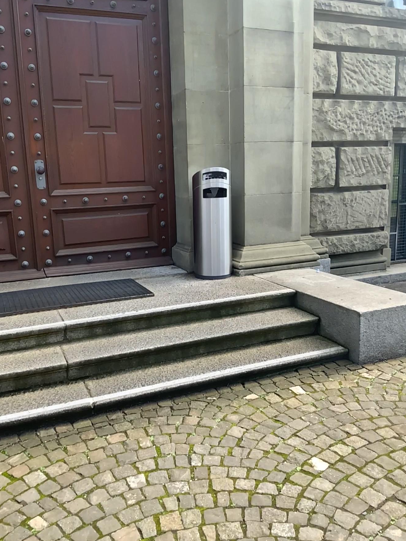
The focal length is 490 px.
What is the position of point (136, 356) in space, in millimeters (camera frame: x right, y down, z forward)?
(-472, 606, 3488)

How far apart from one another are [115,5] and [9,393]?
12.2ft

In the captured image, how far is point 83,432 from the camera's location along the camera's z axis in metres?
2.77

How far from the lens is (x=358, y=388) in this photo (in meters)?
3.21

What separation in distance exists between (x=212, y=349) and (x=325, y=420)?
105 centimetres

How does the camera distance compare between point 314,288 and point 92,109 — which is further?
point 92,109

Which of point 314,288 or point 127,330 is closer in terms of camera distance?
point 127,330

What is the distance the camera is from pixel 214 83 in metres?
4.81

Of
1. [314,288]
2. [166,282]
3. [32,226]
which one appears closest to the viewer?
[314,288]

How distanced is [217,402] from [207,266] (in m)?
1.83

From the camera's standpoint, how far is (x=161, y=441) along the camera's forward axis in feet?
8.72

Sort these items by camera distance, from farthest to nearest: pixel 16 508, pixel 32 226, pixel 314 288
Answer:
pixel 32 226
pixel 314 288
pixel 16 508

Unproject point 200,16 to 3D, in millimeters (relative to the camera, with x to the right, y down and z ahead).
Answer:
(-19, -2437, 4710)

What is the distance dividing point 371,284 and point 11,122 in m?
3.55

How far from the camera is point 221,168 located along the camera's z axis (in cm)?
484

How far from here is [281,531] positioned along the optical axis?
1992 mm

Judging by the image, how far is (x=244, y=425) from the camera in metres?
2.79

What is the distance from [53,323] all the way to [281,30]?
3.49m

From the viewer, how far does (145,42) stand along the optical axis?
490 centimetres

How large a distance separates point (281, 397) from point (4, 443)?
1637 mm

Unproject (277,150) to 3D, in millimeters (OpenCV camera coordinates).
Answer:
(745, -1204, 4940)

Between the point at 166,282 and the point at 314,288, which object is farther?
the point at 166,282

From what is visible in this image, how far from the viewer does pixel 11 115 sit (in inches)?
177
